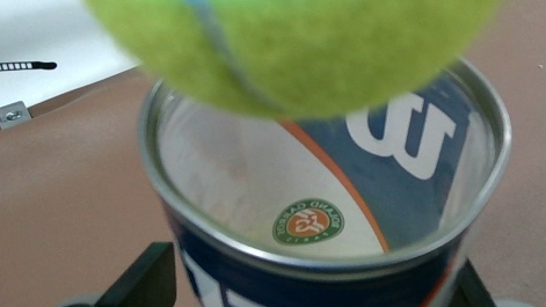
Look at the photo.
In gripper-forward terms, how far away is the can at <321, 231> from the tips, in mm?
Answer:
The axial distance from the jaws to the can at <321, 231> is 10 mm.
